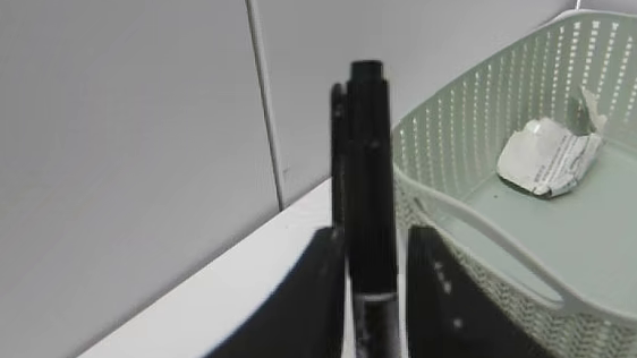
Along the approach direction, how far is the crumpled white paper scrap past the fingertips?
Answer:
0.22 m
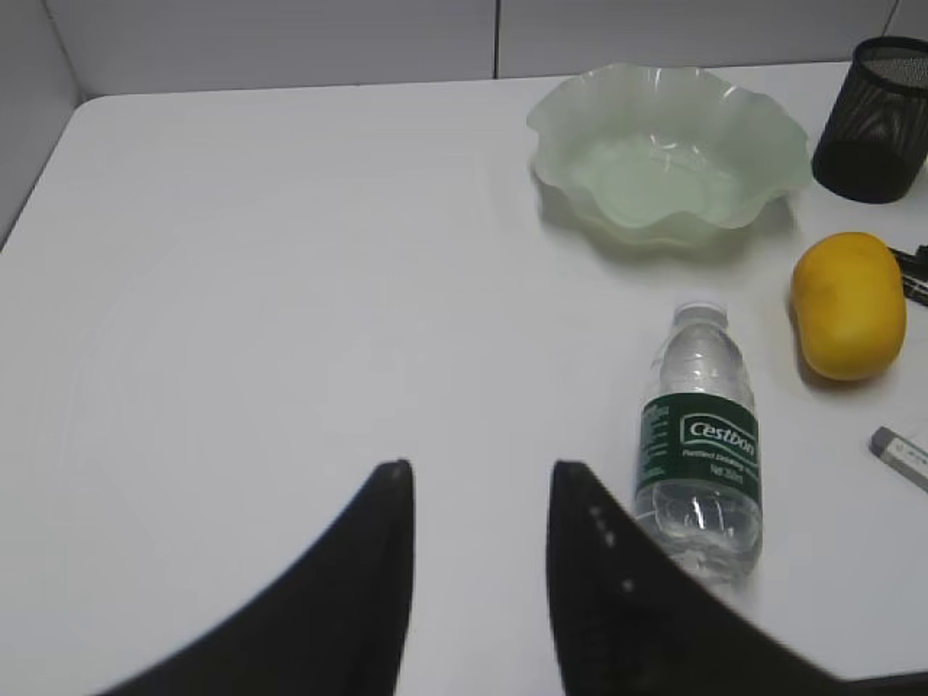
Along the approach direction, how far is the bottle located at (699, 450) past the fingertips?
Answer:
0.20 m
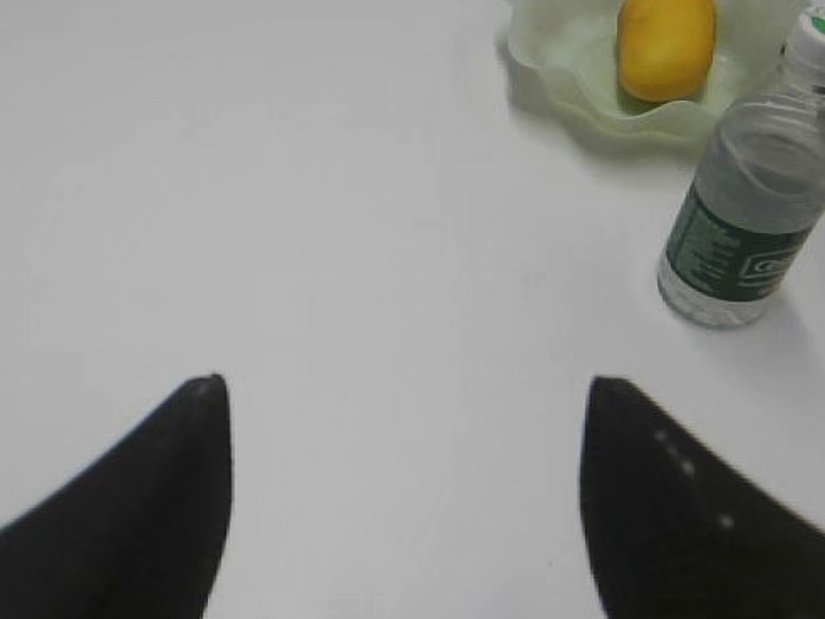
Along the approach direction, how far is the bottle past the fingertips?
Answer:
0.24 m
